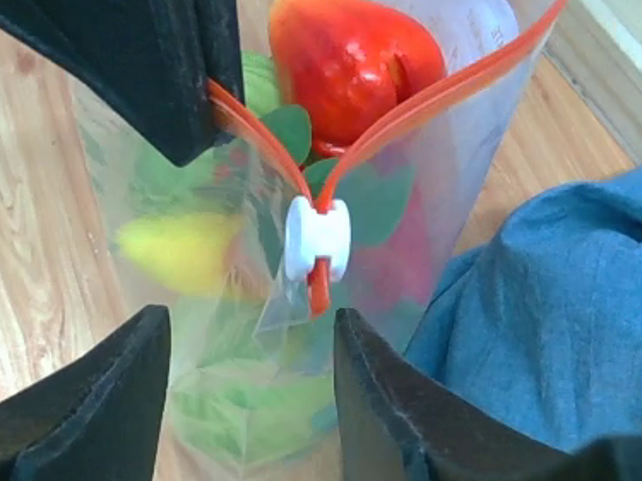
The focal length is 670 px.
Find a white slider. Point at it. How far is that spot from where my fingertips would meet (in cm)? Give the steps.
Where the fingertips would meet: at (250, 325), depth ≈ 14.9 cm
White slider: at (312, 233), depth ≈ 12.3 cm
Ahead = object depth − fingertip depth = 12.3 − 14.9 = -2.6 cm
Right of the fingertips ≈ 1.3 cm
Down from the fingertips ≈ -2.0 cm
Distance = √(ahead² + right² + down²) = √((-2.6)² + 1.3² + (-2.0)²) = 3.5 cm
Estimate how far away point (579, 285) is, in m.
0.280
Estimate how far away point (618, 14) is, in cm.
50.2
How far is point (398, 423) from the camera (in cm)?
8.3
